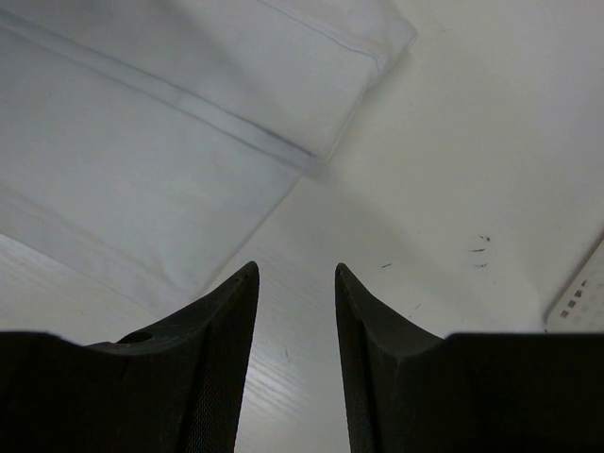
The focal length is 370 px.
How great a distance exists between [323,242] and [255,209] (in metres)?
0.053

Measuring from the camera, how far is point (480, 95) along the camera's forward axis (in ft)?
0.861

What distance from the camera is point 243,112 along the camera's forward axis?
223 millimetres

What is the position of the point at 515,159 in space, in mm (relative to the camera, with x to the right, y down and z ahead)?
(158, -49, 282)

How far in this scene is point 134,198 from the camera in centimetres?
21.8

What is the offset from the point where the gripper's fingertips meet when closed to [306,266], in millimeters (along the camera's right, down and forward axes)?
(3, 11, 109)

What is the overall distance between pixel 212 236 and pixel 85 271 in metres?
0.077

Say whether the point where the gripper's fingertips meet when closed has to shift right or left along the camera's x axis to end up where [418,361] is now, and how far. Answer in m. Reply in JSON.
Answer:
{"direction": "right", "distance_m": 0.018}

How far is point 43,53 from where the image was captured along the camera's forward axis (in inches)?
7.51

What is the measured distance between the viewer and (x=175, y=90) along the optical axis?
0.211 m

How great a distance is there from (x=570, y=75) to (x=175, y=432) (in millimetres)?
342

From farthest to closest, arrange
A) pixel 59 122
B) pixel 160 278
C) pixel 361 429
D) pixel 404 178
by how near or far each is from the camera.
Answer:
pixel 404 178 → pixel 160 278 → pixel 59 122 → pixel 361 429

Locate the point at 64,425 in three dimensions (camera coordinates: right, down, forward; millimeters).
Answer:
(-26, 21, 39)

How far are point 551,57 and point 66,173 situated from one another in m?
0.335

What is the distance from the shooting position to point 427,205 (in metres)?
0.272

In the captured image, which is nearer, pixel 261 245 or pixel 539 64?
pixel 261 245

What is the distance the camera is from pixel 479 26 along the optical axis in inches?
9.86

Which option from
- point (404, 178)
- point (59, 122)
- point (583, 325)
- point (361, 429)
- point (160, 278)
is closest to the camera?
point (361, 429)

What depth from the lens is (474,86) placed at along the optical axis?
0.852 ft

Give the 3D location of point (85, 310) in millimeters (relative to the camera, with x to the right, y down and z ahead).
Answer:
(-139, 54, 226)

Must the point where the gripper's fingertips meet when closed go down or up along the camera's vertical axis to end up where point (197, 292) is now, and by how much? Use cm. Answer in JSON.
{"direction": "down", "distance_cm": 2.5}

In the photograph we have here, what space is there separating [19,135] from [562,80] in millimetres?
361

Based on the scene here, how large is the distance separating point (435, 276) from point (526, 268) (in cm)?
8.8

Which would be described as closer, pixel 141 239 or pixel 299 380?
pixel 141 239

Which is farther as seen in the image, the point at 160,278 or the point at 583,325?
the point at 583,325

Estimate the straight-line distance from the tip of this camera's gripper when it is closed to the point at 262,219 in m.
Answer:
0.099

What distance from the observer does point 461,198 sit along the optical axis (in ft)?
0.911
